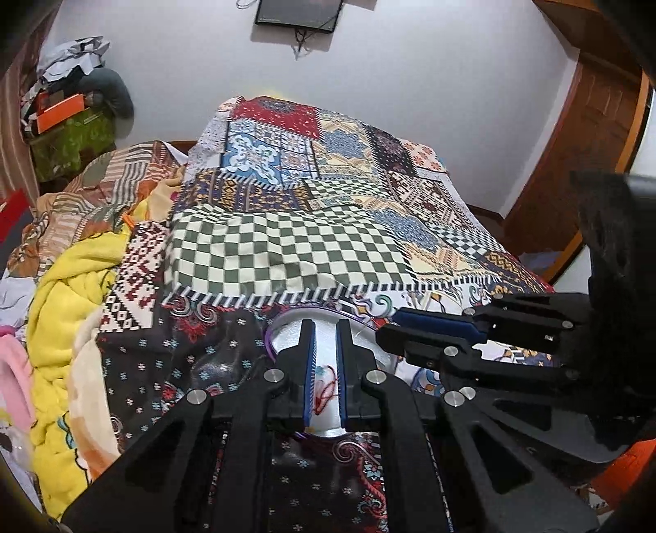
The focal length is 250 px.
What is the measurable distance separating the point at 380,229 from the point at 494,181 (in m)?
2.054

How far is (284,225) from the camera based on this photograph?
0.909 ft

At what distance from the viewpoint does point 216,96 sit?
104.9 cm

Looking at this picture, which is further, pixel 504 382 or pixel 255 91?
pixel 255 91

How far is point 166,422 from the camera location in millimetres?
51

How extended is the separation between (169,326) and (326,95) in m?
1.406

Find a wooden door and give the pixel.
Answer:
(595,123)

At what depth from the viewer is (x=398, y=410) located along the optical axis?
2.44 inches

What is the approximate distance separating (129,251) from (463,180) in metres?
2.067

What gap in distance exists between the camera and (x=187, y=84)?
0.942m

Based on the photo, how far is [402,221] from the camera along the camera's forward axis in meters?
0.380

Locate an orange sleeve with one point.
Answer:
(632, 463)

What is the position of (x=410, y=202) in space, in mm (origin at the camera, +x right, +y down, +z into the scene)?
(195, -147, 571)

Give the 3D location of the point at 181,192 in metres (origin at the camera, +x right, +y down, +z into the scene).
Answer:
(-0.279, -0.136, 0.405)

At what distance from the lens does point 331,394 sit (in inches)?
6.08

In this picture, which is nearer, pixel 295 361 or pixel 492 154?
pixel 295 361

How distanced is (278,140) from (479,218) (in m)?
1.984

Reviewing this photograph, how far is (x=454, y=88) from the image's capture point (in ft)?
3.758

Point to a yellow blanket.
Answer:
(62, 295)

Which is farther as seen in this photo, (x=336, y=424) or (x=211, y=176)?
(x=211, y=176)
